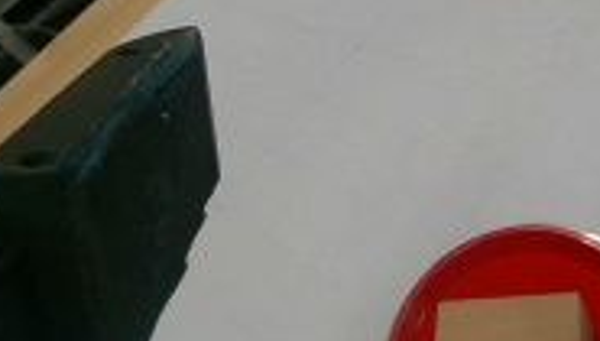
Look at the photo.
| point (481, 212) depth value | 0.228m. |
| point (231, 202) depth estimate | 0.289m. |
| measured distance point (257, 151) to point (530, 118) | 0.115m. |
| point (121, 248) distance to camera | 0.084m. |
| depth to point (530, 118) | 0.239m. |
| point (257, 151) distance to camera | 0.299m. |
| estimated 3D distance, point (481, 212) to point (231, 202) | 0.105m. |
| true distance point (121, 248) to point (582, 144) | 0.180m. |
